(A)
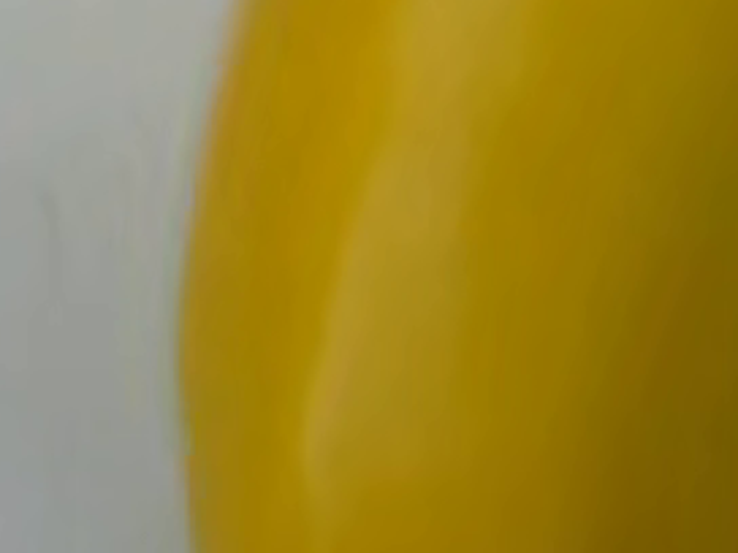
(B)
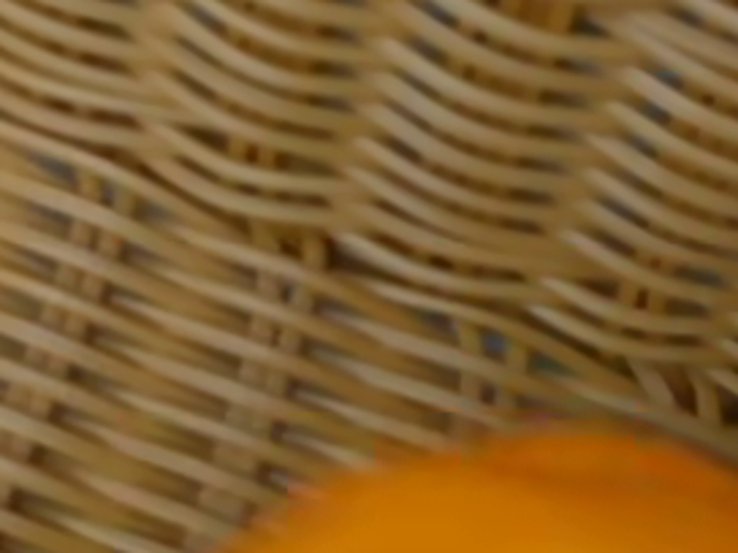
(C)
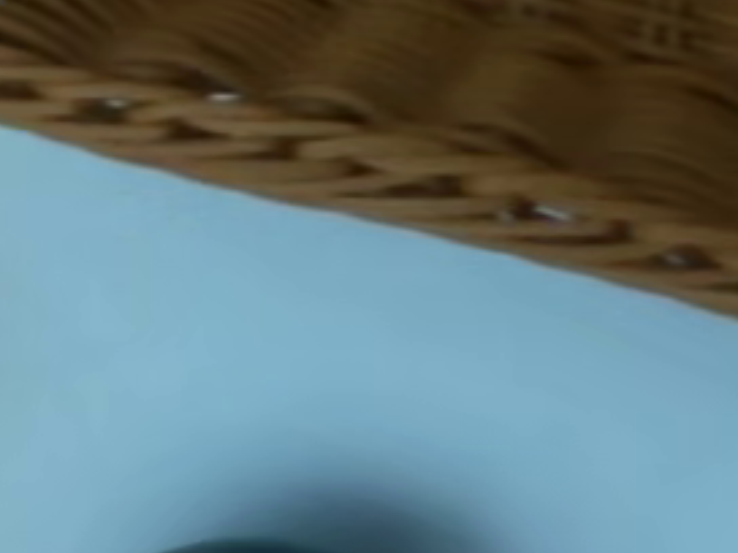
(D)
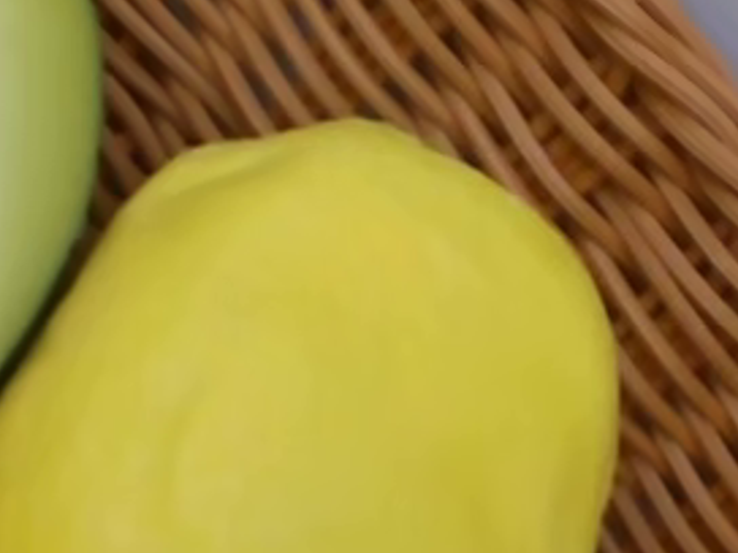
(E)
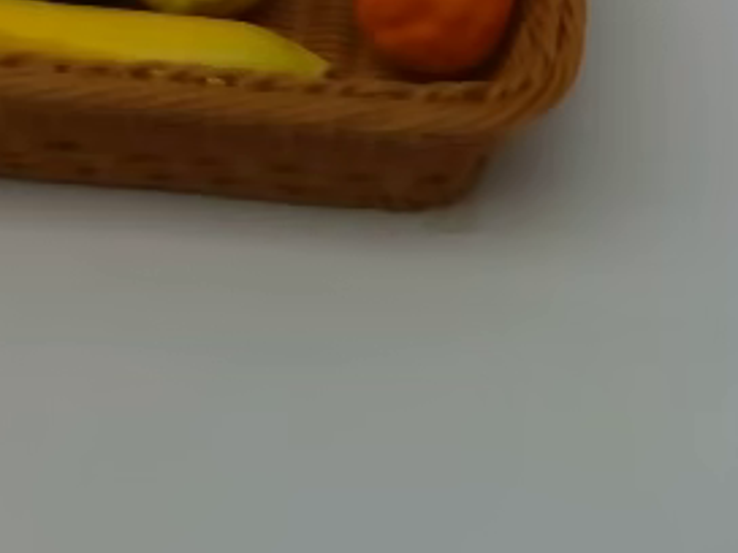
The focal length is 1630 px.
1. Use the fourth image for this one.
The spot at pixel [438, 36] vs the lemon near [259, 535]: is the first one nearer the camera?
nope
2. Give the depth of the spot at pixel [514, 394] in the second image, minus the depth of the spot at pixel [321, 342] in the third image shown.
-4.4 inches
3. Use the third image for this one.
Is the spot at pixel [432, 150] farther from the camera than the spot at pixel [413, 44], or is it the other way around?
the spot at pixel [413, 44]
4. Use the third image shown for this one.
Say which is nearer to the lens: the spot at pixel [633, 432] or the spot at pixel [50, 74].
the spot at pixel [50, 74]
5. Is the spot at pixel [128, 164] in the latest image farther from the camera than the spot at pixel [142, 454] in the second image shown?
yep
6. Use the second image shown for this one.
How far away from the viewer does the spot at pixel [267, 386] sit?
8.4 inches
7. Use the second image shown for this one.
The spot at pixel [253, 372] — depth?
8.4 inches
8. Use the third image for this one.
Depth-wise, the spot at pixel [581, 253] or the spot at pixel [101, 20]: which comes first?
the spot at pixel [581, 253]
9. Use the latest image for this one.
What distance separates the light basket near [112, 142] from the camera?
21.1 inches
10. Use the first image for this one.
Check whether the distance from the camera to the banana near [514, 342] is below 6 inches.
yep
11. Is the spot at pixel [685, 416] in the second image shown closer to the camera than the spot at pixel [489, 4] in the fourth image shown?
nope
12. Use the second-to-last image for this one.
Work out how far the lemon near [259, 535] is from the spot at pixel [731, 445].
3.1 inches
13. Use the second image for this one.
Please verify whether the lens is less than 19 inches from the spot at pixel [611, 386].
yep
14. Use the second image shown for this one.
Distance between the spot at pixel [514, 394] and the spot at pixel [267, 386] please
1.3 inches
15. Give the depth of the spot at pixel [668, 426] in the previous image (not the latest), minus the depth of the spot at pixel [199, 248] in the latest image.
-14.1 inches
